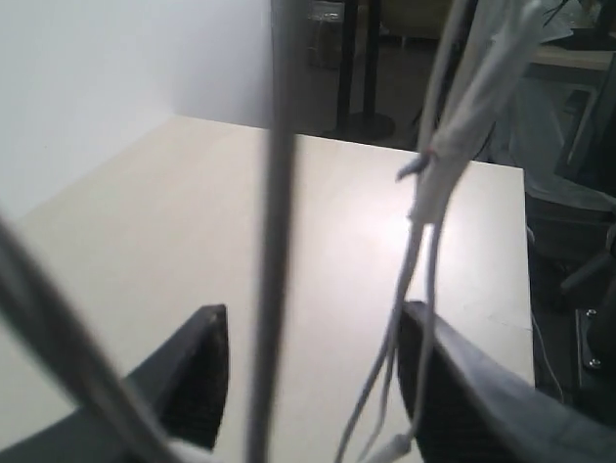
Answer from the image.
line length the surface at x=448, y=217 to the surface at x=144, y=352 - 458mm
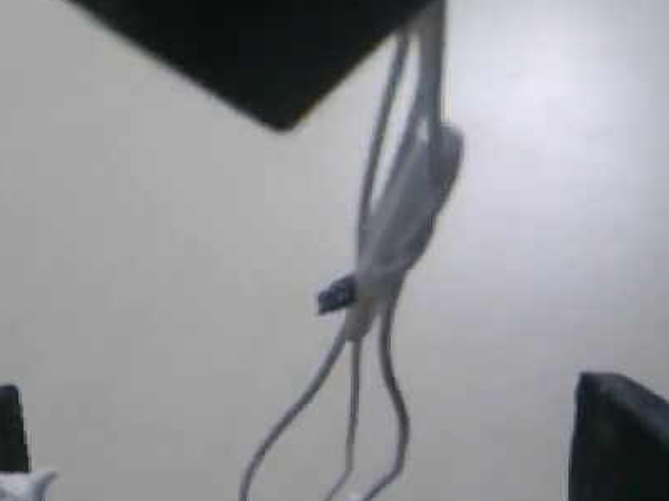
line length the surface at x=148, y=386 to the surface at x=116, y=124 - 245mm
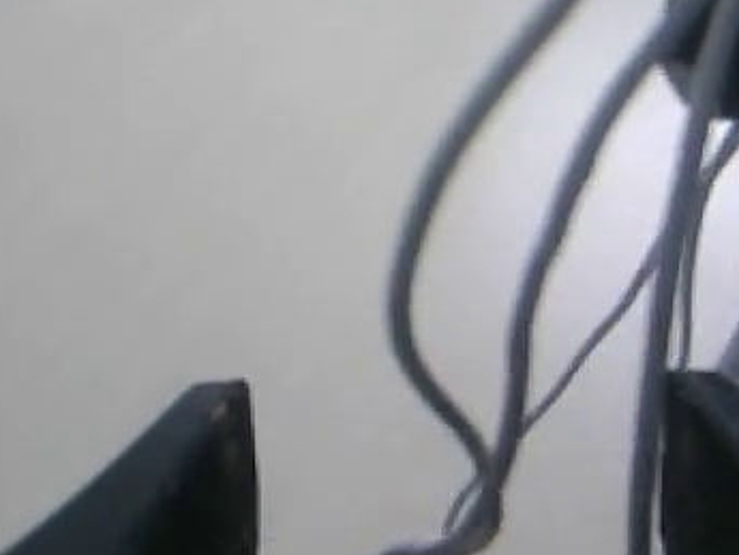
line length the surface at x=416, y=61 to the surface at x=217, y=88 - 147mm
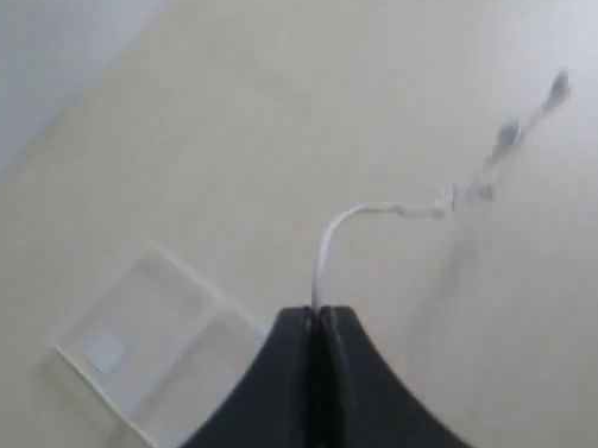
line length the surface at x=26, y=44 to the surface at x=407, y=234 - 397mm
